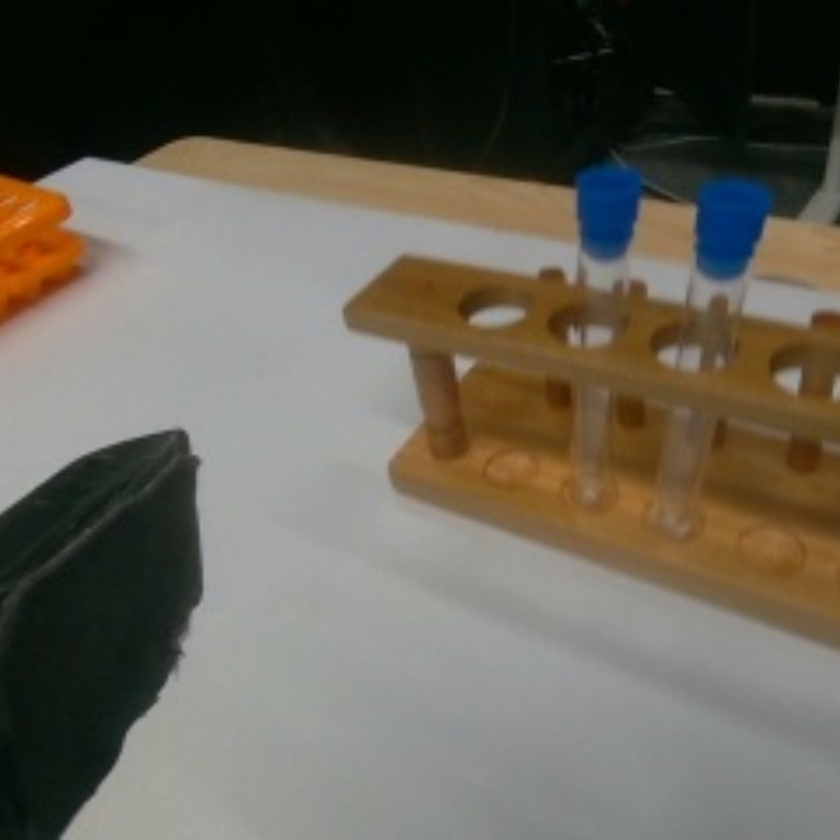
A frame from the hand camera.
For my lab report, what is the width of the bright blue cap at (607, 183)?
Answer:
0.014 m, roughly.
Give the true size of the bright blue cap at (607, 183) along its longest axis.
Answer:
That's around 0.023 m.
the depth at the blue-capped tube at (733, 201)?
Answer:
Around 0.173 m.
